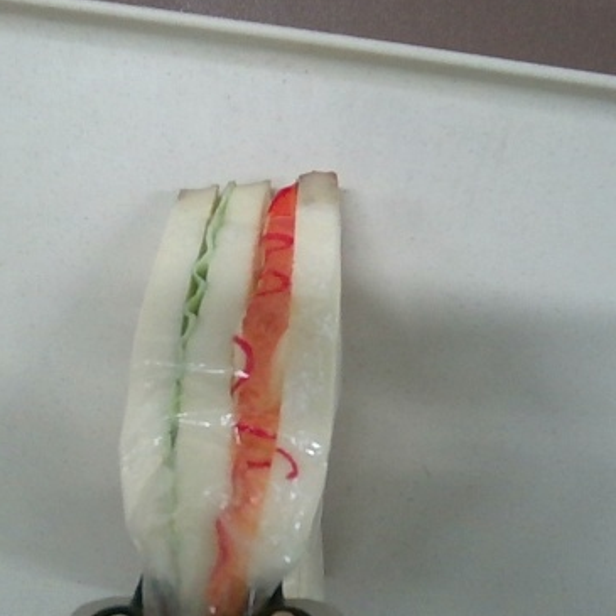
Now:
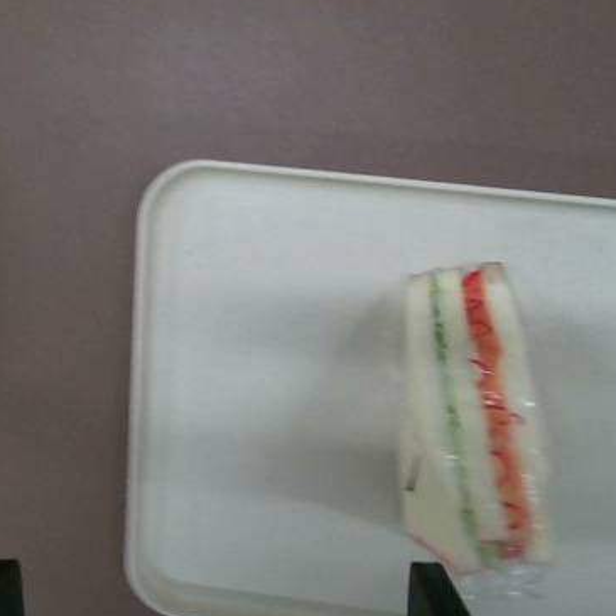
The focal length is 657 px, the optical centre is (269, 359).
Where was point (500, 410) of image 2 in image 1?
[259, 438]
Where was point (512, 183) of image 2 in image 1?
[355, 34]
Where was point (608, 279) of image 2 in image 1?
[512, 212]
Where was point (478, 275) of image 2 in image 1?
[292, 195]
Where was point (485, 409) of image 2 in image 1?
[231, 433]
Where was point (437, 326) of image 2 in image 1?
[198, 277]
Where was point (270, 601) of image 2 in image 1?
out of view
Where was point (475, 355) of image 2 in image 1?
[242, 330]
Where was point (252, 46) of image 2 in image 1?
out of view
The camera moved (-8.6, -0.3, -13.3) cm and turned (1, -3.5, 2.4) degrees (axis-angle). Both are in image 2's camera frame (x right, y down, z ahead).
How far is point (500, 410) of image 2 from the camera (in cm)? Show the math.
Same point in image 1: (259, 438)
Lens distortion: small
Corrected for the turn = (259, 438) rotated by (-1, 3.5, -2.4) degrees = (303, 449)
Shift in x = 303 − 500 = -197 px
Pixels from centre = 303 − 269 = 34 px
Depth = (focal length × move right − pixels from centre × move ahead) ÷ shift = (657 × (-8.6) − 34 × (-13.3)) ÷ (-197) = (-5650.2 − (-452.2)) ÷ (-197) = -5198 ÷ (-197) = 26.4 cm
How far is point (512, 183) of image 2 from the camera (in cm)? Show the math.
Same point in image 1: (355, 34)
Lens distortion: small
Corrected for the turn = (355, 34) rotated by (-1, 3.5, -2.4) degrees = (382, 41)
Shift in y = 41 − 183 = -142 px
Pixels from centre = 41 − 359 = -318 px
Depth = (focal length × move down − pixels from centre × move ahead) ÷ shift = (657 × (-0.3) − (-318) × (-13.3)) ÷ (-142) = (-197.1 − 4229.4) ÷ (-142) = -4426.5 ÷ (-142) = 31.2 cm
